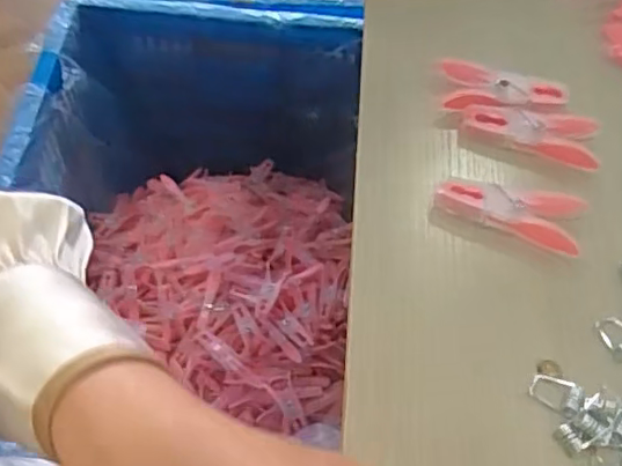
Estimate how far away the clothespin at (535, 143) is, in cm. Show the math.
Edges: (456, 113), (596, 158)
Physical span ≈ 8.5 cm
Apparent span = √((596 - 456)² + (158 - 113)²) = 147 px
Focal length ≈ 700 px
Depth = focal length × physical span / apparent span = 700 × 8.5 / 147 = 40.5 cm
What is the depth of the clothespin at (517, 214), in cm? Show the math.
Edges: (432, 206), (572, 235)
Physical span ≈ 7.5 cm
Apparent span = √((572 - 432)² + (235 - 206)²) = 143 px
Depth = focal length × physical span / apparent span = 700 × 7.5 / 143 = 36.7 cm
